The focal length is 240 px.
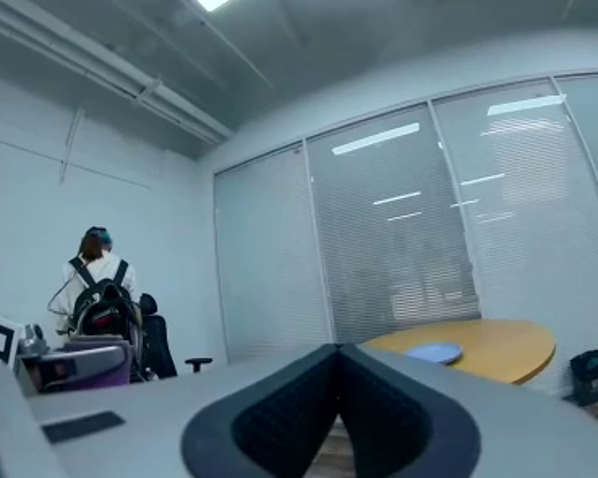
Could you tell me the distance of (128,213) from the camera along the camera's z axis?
6.656 ft

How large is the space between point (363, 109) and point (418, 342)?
1.781 m

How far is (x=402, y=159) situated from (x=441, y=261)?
0.805 metres

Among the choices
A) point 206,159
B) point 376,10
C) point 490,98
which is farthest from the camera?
point 206,159

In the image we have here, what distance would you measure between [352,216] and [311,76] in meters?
1.463

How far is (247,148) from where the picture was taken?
2.385 meters

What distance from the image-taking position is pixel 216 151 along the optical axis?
2606 mm

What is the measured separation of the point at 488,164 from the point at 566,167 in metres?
0.598

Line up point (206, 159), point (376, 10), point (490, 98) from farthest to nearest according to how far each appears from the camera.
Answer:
point (206, 159), point (376, 10), point (490, 98)

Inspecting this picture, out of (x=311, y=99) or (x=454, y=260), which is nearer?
(x=454, y=260)

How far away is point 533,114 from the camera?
1.161 m

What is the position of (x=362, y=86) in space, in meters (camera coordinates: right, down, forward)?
(0.508, -1.325, 1.851)

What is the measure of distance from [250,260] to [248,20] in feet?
7.630

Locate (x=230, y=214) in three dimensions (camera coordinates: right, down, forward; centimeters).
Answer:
(-66.4, -23.2, 238.8)

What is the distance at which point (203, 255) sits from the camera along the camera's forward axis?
99.32 inches

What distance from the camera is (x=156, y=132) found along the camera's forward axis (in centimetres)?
236.1

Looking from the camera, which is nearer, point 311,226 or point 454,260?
point 454,260

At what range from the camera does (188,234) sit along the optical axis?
96.89 inches

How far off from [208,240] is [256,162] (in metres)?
0.919

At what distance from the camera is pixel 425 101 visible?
5.160 ft

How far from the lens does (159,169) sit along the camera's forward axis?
2.348m

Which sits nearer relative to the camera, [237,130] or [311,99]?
[311,99]

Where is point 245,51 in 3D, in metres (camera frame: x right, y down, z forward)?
(-0.652, -2.005, 2.270)
